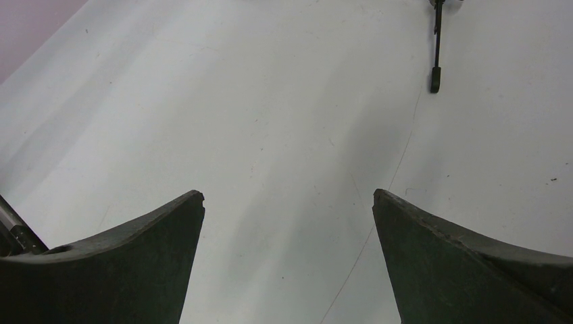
- farther from lens, point [57, 170] or point [177, 239]: Point [57, 170].
- nearer to lens (point [92, 36] / point [413, 250]): Point [413, 250].
- point [172, 235] vs point [527, 216] nearer camera: Point [172, 235].
- distance camera to point [537, 150]: 22.9 cm.
- distance from point [177, 239] to point [527, 216]: 23.9 cm.
- Distance (point [537, 150], point [92, 36]): 64.6 cm.
- point [57, 170] → point [172, 235] length: 37.1 cm.
